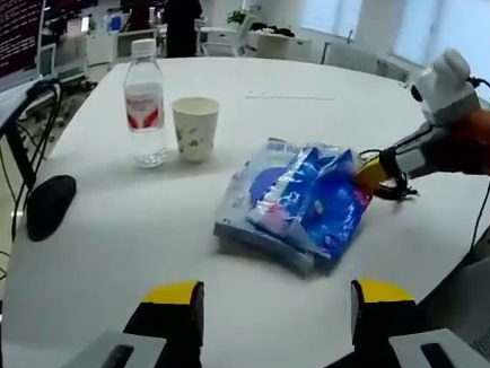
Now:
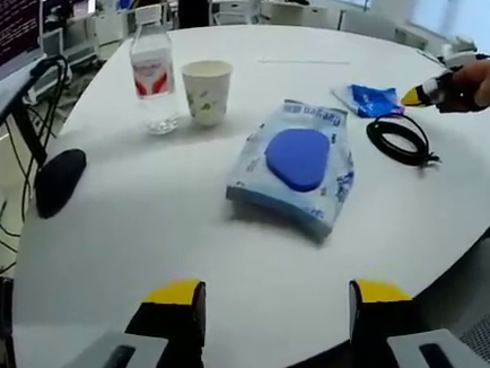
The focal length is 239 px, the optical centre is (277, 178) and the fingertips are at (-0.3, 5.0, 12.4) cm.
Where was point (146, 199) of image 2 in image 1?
[135, 231]
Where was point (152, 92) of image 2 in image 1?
[144, 125]
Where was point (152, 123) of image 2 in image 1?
[142, 156]
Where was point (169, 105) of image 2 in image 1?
[159, 139]
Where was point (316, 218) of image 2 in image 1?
[299, 255]
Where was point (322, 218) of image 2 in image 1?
[305, 254]
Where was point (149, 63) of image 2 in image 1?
[142, 98]
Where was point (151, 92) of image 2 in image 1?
[142, 125]
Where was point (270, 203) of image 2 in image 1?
[256, 240]
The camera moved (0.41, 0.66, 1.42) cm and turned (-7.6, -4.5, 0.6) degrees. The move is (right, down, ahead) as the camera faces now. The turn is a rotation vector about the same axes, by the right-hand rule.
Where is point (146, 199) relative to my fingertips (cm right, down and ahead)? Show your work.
Match in image 1: (135, 231)
Lens distortion: too large to triangulate
Depth by eye ≈ 22.2 cm
Right of the camera ≈ -13.7 cm
Down from the camera ≈ 2.2 cm
Offset = (right, down, depth) − fingertips = (-13.7, 2.2, 22.2) − (-0.3, 5.0, 12.4) = (-13.4, -2.8, 9.8) cm
If I closed now, would that point be between the fingertips? no
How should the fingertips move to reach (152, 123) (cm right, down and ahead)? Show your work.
Match in image 1: (142, 156)
Lens distortion: too large to triangulate
Depth by eye ≈ 28.6 cm
Right of the camera ≈ -16.9 cm
Down from the camera ≈ -7.4 cm
Offset = (right, down, depth) − fingertips = (-16.9, -7.4, 28.6) − (-0.3, 5.0, 12.4) = (-16.6, -12.4, 16.2) cm
If I closed now, would that point be between the fingertips? no
